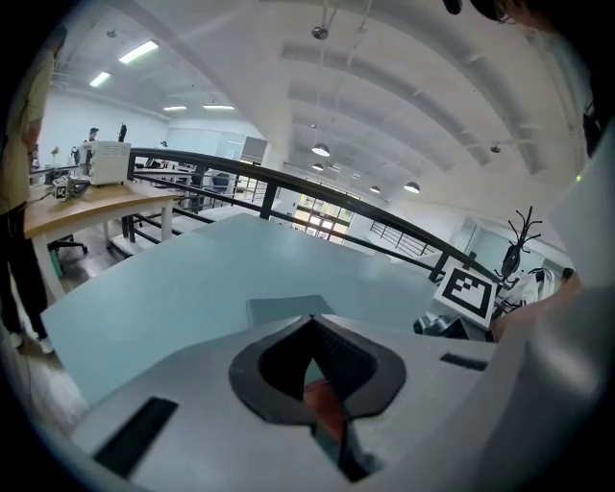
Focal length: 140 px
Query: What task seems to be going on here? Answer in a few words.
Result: Handling something at a table, details unclear
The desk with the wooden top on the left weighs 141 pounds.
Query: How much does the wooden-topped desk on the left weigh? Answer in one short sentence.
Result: It weighs 141 pounds.
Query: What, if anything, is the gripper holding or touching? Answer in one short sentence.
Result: Something reddish-brown shows between the black jaws, but it isn't clear what it is or whether it is being held.
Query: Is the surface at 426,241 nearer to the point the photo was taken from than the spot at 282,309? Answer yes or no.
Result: No
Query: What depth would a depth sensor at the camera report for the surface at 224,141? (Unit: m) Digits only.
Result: 4.128
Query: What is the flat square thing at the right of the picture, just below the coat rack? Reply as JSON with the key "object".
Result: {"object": "black-and-white square marker"}
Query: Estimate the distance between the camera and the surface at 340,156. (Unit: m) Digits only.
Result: 5.568
